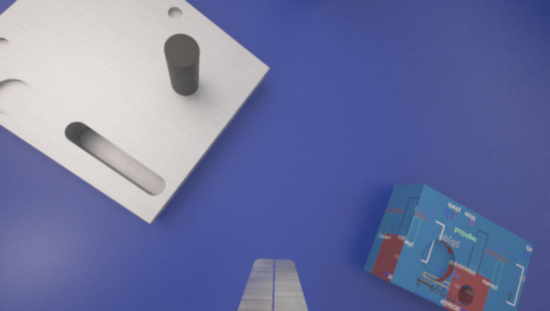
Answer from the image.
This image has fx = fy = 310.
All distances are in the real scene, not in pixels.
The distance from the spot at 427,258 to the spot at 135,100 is 23 centimeters.
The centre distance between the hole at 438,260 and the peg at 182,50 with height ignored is 21 centimeters.
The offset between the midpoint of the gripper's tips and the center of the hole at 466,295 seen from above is 17 centimeters.
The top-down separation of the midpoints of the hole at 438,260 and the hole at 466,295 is 3 centimeters.
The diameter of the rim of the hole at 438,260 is 3 centimeters.
